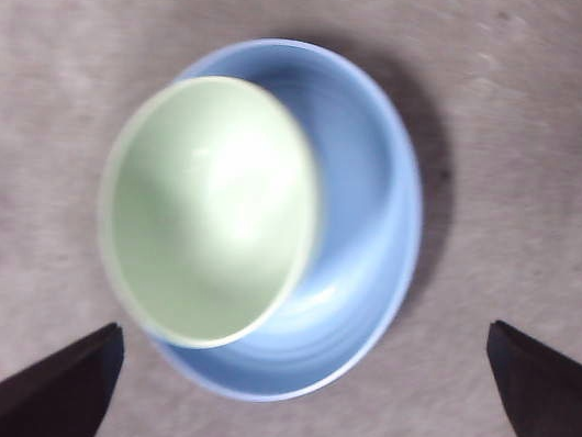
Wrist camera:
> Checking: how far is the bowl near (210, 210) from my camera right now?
Around 31.4 cm
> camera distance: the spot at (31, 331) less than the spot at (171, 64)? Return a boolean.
False
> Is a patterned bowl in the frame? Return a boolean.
False
